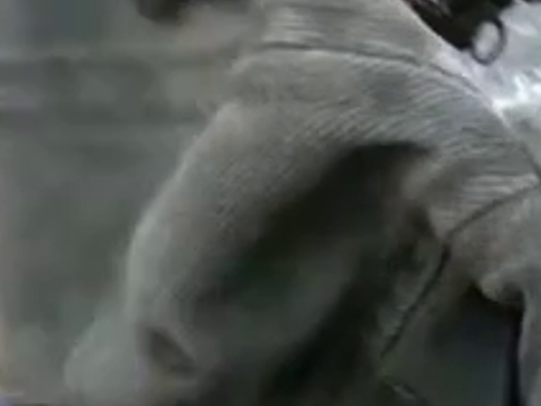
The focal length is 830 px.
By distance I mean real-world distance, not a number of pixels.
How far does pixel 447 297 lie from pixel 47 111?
89mm

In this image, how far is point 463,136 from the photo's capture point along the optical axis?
93 millimetres

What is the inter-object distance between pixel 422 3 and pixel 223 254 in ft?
2.472

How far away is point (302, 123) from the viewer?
101mm

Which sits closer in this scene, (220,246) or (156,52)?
(220,246)

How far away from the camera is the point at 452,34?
2.791ft

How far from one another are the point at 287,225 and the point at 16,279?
72 mm

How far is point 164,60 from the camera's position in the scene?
15.0 centimetres

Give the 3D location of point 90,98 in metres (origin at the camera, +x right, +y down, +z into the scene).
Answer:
(-0.030, -0.018, 0.155)

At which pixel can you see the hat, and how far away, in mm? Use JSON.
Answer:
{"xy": [338, 169], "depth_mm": 102}

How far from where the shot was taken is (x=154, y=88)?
15.1 cm

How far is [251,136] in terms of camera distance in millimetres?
105

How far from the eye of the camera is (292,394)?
12.5 centimetres

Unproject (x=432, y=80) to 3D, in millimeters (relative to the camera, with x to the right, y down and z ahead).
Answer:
(19, -15, 98)

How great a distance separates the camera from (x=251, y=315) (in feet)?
0.388
